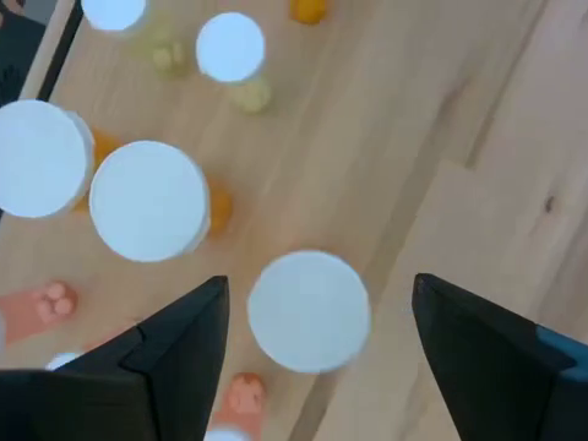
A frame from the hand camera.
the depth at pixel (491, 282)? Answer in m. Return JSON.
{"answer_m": 0.252}
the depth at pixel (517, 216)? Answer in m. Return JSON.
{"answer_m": 0.251}
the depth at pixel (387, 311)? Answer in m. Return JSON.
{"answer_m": 0.254}
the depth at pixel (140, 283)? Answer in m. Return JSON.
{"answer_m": 0.212}
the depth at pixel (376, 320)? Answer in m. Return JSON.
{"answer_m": 0.254}
